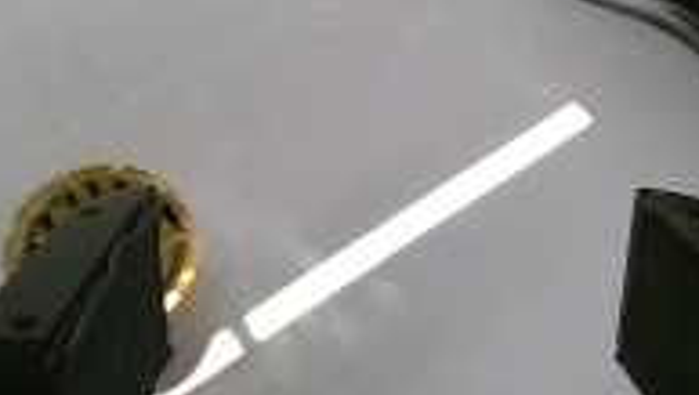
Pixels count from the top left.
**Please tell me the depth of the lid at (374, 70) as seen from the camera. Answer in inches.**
Roughly 7.7in.

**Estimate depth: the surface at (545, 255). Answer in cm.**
Somewhere near 17.8cm.

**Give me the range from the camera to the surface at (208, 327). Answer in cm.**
Approximately 16.6cm.

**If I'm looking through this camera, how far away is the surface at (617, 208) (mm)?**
Somewhere near 185mm.

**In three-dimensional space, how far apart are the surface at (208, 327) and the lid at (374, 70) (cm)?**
I'd say 7.6cm.

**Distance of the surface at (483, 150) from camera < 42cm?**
Yes.

